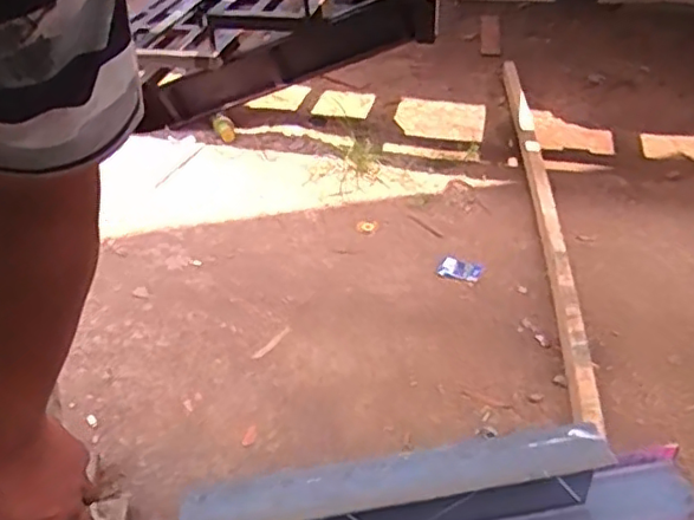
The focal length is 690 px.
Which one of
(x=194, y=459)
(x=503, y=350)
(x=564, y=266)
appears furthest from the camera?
(x=564, y=266)

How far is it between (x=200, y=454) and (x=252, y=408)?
0.135 metres

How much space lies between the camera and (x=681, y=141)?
2.179 metres

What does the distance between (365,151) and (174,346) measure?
0.885 m

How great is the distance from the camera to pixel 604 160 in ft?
6.963

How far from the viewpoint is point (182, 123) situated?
2229mm

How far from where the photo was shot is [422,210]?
6.171ft

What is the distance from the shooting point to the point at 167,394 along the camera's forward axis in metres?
1.358

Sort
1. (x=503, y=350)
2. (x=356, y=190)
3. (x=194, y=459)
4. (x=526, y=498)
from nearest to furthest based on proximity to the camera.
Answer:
(x=526, y=498)
(x=194, y=459)
(x=503, y=350)
(x=356, y=190)

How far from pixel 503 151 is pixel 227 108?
89.7 cm

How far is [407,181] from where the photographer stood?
203.0 cm

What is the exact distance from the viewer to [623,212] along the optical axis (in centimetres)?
190.7

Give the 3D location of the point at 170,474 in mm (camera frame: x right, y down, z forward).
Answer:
(-312, 379, 1219)

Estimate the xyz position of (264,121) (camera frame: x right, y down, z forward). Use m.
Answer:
(-0.277, -0.465, 2.309)

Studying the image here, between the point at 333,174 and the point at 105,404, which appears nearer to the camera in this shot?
the point at 105,404

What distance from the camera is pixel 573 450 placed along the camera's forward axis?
3.094 ft

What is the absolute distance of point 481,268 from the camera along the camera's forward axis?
1.679m

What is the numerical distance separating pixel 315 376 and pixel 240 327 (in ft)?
0.729

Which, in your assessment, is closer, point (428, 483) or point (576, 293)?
point (428, 483)

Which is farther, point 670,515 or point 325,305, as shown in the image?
point 325,305

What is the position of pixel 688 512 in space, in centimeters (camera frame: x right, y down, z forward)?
(51.5, 38.0, 105.0)

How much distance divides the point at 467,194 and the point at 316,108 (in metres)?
0.771

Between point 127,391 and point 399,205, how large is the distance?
89.9cm
